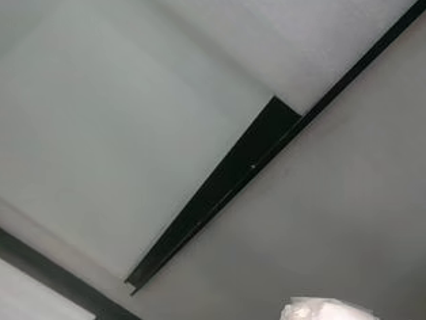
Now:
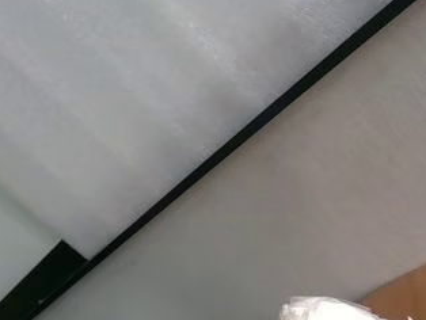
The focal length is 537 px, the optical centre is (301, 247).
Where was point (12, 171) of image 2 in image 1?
[223, 23]
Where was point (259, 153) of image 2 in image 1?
out of view
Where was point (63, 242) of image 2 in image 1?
[275, 98]
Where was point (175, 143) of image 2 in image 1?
out of view
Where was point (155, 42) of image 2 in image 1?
out of view
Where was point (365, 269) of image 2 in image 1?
out of view
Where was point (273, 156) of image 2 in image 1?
out of view
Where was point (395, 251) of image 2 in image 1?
out of view
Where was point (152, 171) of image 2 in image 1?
out of view
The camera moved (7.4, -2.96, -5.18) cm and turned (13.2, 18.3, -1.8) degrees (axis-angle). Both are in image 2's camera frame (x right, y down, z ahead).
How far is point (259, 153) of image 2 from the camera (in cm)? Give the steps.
Same point in image 1: out of view, so can't triangulate
Estimated depth ≈ 56.9 cm
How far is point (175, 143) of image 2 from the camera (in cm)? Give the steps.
Same point in image 1: out of view, so can't triangulate
Estimated depth ≈ 56.4 cm
